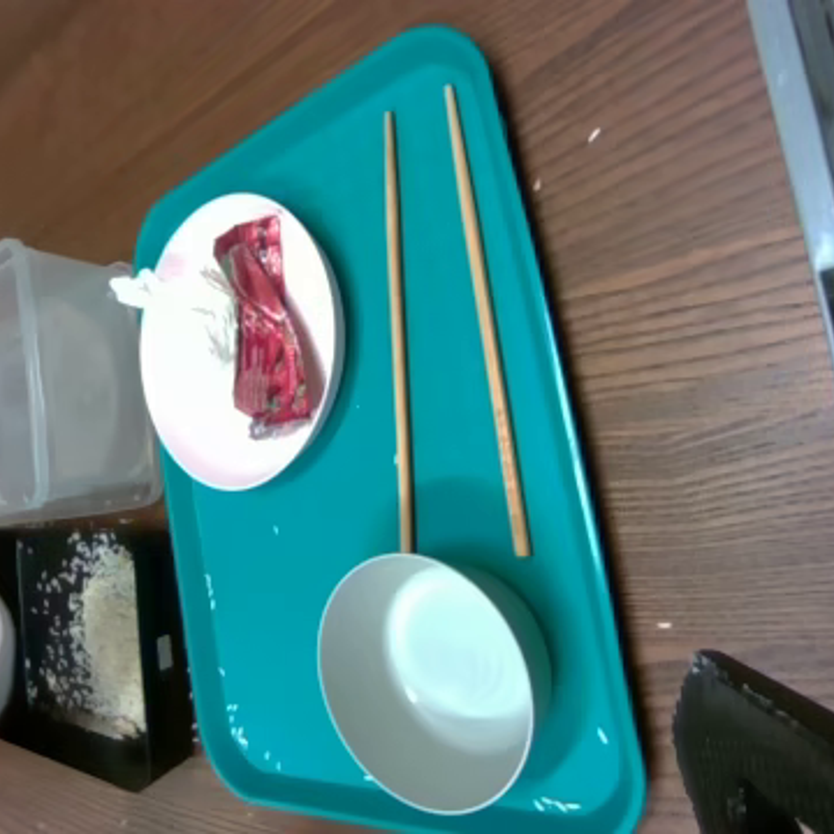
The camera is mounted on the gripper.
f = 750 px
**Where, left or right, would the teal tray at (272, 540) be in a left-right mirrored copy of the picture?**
Right

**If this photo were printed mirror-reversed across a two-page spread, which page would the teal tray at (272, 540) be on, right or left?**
Right

